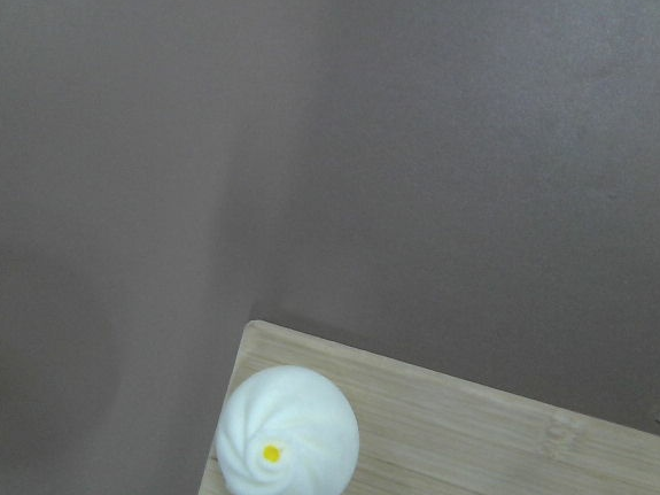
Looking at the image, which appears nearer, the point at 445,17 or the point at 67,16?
the point at 445,17

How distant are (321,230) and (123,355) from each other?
0.123m

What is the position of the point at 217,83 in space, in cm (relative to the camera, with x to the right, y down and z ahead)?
(-6.0, -8.8, 28.3)

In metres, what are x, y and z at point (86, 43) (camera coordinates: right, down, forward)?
(-0.137, -0.115, 0.297)

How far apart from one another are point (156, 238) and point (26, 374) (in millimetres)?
103

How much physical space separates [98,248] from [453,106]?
7.88 inches

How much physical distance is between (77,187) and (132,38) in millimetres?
88

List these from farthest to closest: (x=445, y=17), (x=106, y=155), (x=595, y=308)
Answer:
(x=106, y=155) → (x=445, y=17) → (x=595, y=308)

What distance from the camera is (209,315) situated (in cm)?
27.1

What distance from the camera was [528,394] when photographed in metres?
0.245

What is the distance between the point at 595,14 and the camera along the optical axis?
0.257 m

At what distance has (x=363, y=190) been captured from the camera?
0.873 feet

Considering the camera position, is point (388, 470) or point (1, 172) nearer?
point (388, 470)

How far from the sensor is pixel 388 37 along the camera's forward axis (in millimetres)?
271

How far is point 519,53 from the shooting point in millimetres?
261

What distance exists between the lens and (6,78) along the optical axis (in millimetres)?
302

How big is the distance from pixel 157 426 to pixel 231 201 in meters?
0.121

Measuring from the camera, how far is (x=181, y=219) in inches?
10.97

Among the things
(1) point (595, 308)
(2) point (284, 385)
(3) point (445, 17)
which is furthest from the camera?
(3) point (445, 17)

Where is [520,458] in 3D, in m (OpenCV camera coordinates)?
(0.081, 0.090, 0.228)

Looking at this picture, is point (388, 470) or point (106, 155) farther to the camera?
point (106, 155)

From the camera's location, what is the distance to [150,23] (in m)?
0.292

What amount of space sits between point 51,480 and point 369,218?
215 millimetres
